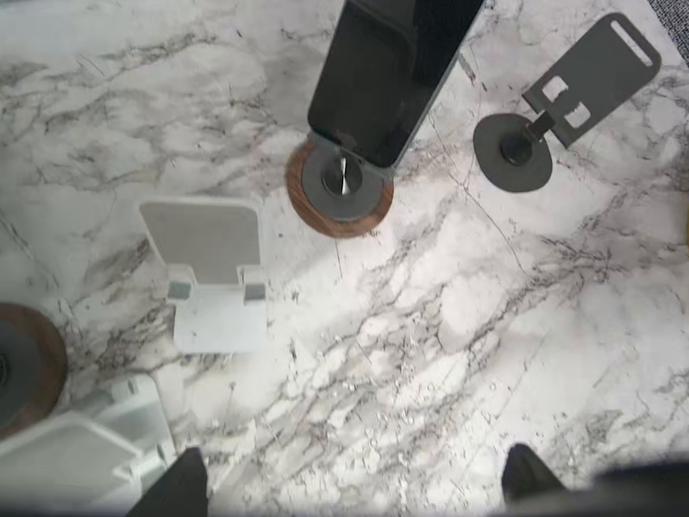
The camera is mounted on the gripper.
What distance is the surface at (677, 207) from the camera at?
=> 40.2 cm
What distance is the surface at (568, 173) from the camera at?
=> 38.9 cm
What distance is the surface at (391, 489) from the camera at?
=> 29.3 cm
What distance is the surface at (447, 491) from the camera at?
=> 29.9 cm
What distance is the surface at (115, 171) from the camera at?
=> 31.8 cm
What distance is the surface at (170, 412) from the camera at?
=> 28.3 cm
